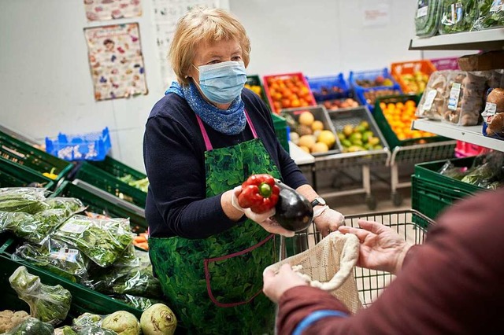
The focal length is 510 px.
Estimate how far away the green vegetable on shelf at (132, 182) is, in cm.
410.2
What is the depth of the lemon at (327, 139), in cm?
532.4
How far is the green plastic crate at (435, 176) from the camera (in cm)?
260.4
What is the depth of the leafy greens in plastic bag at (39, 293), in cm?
195.1
